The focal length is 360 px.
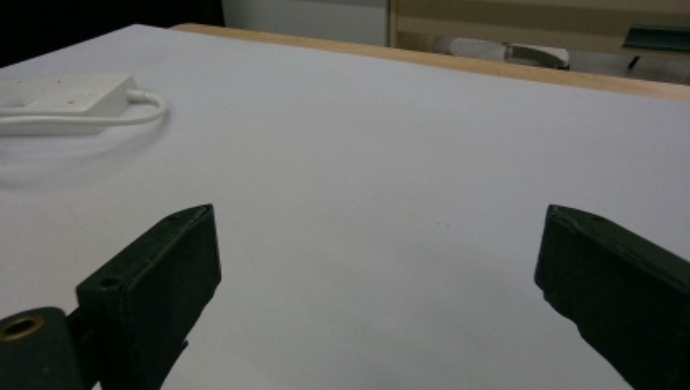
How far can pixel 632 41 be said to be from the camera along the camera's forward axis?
107.3cm

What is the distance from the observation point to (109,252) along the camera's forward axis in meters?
0.213

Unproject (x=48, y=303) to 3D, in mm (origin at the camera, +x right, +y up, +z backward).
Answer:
(-158, -58, -188)

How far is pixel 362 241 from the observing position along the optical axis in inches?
8.24

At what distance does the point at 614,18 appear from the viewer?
1.076 meters

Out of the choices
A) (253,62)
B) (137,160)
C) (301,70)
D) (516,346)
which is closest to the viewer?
(516,346)

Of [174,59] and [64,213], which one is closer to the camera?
[64,213]

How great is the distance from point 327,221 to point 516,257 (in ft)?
0.362

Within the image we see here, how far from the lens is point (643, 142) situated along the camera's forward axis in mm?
267

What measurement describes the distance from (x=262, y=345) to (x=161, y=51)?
0.485 meters

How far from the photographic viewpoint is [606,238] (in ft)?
0.239

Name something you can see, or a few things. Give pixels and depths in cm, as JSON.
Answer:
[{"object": "strip", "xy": [62, 91], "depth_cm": 34.3}]

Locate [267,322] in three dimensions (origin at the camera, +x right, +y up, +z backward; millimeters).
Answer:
(-37, -63, -173)

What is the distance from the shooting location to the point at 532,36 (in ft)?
3.996

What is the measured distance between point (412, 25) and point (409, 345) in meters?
1.461

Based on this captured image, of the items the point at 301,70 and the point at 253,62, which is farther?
the point at 253,62

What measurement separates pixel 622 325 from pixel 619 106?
322 millimetres

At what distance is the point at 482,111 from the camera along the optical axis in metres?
0.317
